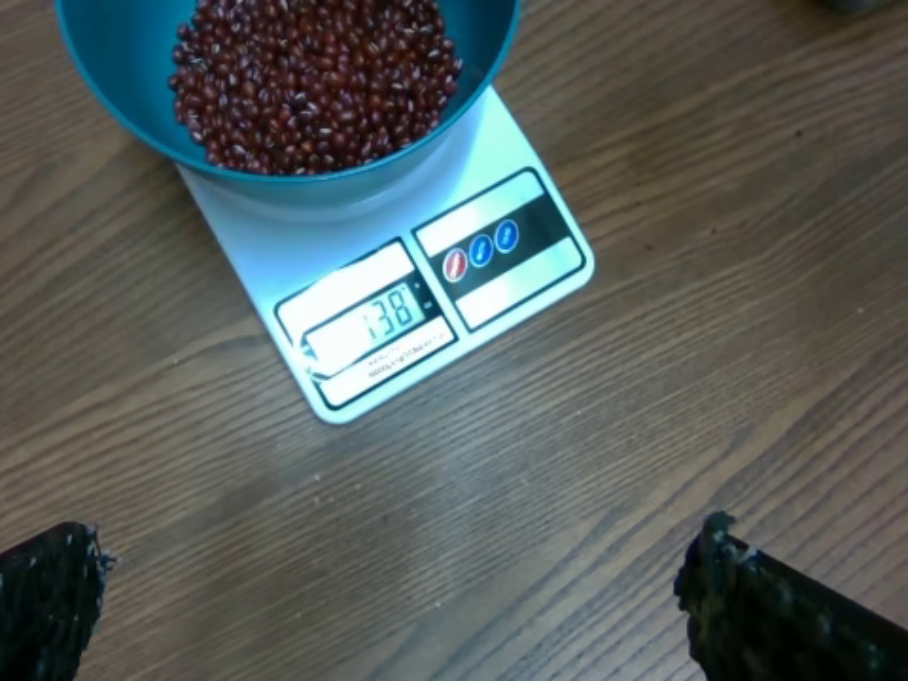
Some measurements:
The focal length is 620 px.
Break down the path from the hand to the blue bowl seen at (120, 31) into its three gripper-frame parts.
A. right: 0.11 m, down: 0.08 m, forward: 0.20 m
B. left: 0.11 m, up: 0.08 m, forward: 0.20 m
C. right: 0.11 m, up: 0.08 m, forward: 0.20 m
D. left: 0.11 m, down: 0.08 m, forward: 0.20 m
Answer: B. left: 0.11 m, up: 0.08 m, forward: 0.20 m
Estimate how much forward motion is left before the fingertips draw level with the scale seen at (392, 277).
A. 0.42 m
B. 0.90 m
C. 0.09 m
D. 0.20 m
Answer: D. 0.20 m
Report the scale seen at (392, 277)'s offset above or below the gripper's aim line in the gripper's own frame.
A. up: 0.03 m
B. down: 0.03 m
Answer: B. down: 0.03 m
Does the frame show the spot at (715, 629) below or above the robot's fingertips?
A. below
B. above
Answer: A. below
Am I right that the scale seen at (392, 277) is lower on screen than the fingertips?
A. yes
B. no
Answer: B. no
